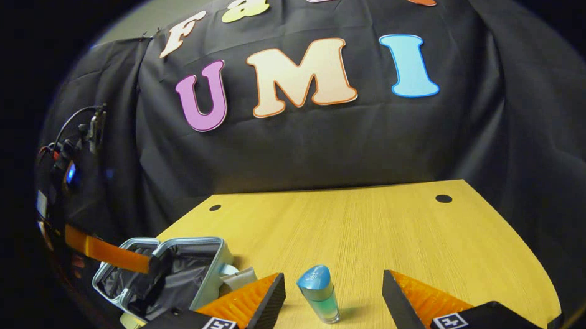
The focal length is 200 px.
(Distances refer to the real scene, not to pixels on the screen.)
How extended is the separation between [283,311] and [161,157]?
1044 mm

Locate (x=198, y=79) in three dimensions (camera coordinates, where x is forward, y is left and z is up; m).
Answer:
(0.771, 0.444, 0.443)

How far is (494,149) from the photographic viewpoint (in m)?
0.521

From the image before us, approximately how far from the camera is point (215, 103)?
764 millimetres

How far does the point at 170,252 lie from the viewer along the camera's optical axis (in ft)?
1.431

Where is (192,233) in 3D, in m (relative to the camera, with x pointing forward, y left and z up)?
(0.609, 0.366, -0.255)

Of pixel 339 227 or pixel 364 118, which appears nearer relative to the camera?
pixel 339 227

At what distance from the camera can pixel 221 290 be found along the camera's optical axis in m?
0.336

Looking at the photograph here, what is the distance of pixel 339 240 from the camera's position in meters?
0.437

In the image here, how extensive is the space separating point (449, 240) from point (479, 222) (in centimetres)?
13.2

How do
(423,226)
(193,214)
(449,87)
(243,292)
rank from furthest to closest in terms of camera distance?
1. (193,214)
2. (449,87)
3. (423,226)
4. (243,292)

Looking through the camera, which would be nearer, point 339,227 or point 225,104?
point 339,227

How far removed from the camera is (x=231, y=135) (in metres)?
0.786

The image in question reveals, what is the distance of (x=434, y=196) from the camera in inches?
20.37

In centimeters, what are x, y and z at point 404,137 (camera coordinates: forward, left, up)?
(61.3, -37.6, 11.6)

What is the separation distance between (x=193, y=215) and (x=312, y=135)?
0.596 metres

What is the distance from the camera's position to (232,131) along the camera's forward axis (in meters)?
0.780

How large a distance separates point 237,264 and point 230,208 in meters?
0.349

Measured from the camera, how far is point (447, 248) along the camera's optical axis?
301 mm

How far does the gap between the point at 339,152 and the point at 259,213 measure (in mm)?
360

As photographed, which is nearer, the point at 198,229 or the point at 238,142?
the point at 198,229

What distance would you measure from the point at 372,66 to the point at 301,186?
0.575m

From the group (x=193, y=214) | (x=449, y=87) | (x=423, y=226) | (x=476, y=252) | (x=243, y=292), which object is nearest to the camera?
(x=243, y=292)
